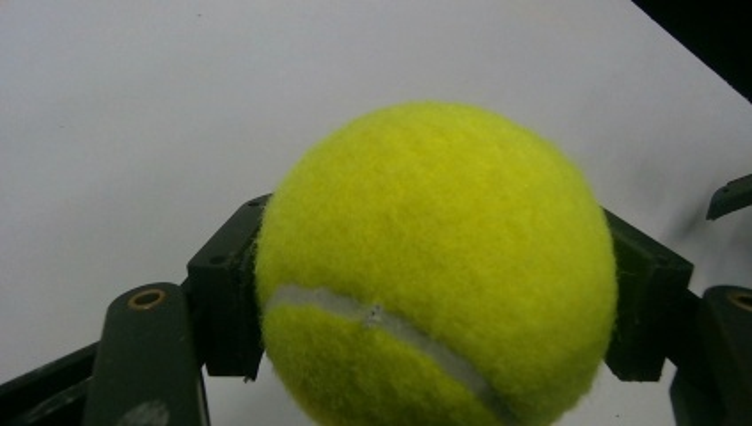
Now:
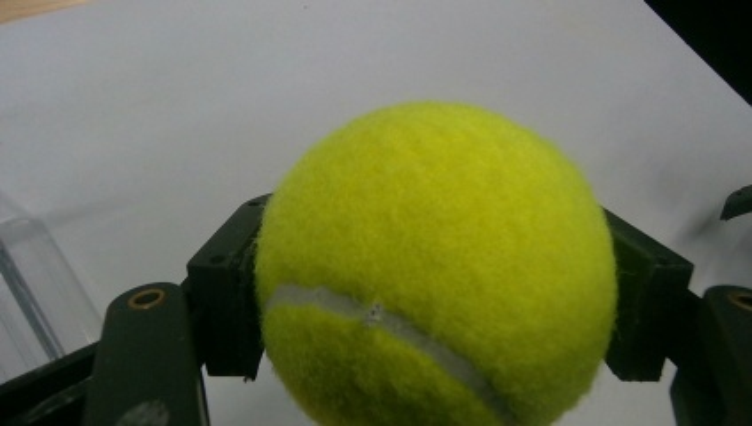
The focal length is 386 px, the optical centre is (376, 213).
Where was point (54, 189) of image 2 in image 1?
out of view
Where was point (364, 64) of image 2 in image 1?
[276, 78]
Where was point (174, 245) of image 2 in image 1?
[18, 340]
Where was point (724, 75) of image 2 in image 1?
[696, 50]
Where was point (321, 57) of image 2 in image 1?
[222, 74]
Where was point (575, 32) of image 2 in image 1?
[529, 17]
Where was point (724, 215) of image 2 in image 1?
[710, 215]
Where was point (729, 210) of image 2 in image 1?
[716, 209]
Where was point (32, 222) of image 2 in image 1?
out of view
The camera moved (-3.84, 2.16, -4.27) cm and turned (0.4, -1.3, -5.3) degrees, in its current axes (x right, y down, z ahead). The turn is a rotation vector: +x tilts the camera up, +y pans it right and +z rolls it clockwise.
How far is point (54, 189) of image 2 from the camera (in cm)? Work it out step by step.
Same point in image 1: out of view, so can't triangulate
Estimated depth: about 19.1 cm
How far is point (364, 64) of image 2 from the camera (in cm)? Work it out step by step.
Same point in image 1: (276, 78)
Lens distortion: small
With the camera's turn undone = (276, 78) rotated by (-0.4, 1.3, 5.3) degrees = (298, 74)
Parallax in x = 298 - 364 = -66 px
Pixels from centre = 298 - 376 = -78 px
Depth = (focal length * move right - pixels from centre * move ahead) / parallax = (386 * (-3.84) - (-78) * (-4.27)) / (-66) = (-1482.24 - 333.06) / (-66) = -1815.3 / (-66) = 27.5 cm
